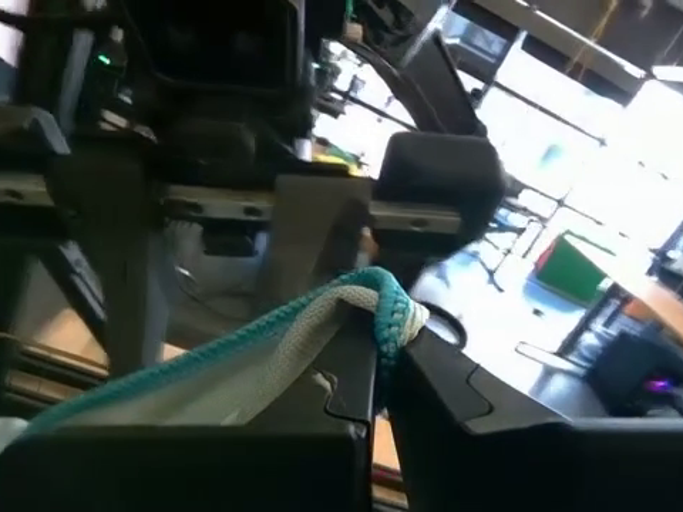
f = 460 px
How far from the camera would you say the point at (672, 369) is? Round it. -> about 307 cm
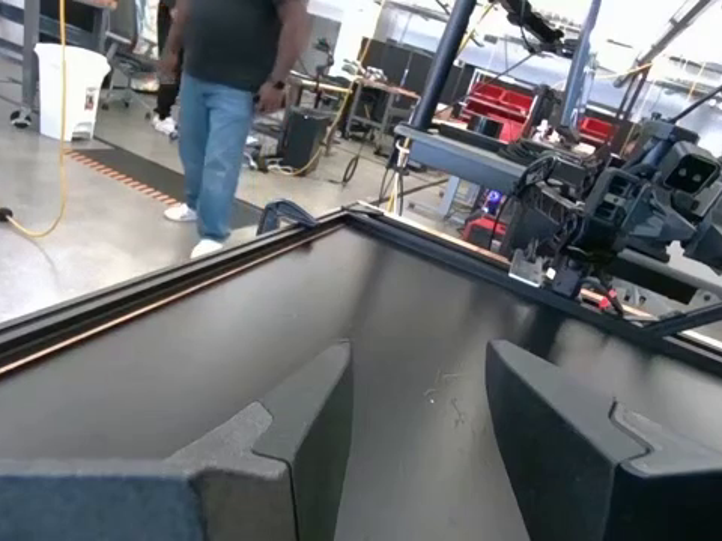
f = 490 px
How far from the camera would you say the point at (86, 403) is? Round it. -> about 31 cm
